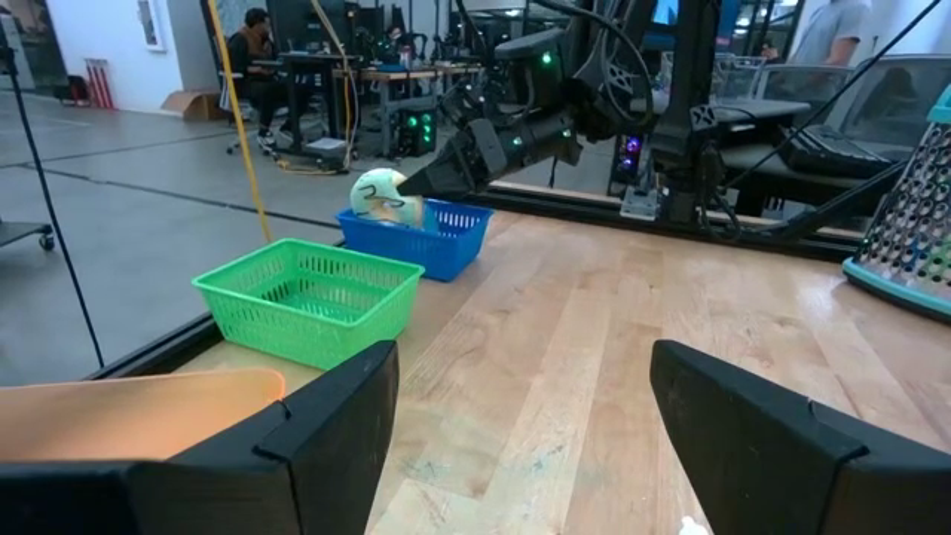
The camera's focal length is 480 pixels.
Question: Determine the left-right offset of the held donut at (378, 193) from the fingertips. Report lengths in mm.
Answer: Left by 122 millimeters.

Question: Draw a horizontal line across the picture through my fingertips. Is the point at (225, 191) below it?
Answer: No.

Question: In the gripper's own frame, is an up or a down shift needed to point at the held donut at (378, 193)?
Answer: Down.

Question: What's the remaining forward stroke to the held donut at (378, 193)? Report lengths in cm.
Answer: 42.4 centimeters.

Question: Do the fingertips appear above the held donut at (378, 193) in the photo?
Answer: No.

